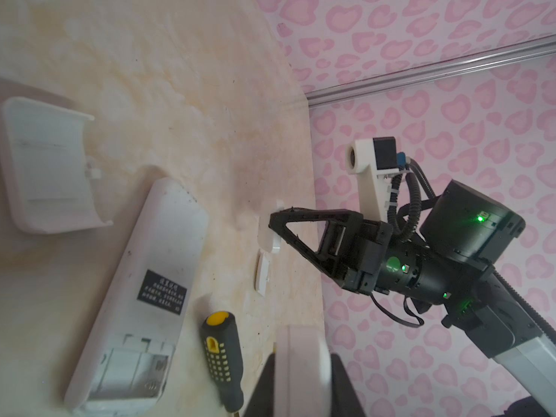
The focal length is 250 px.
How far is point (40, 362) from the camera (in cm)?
11.4
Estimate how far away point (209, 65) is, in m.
0.260
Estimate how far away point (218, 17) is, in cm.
28.6
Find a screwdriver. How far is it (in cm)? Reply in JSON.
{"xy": [220, 338], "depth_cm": 20.8}
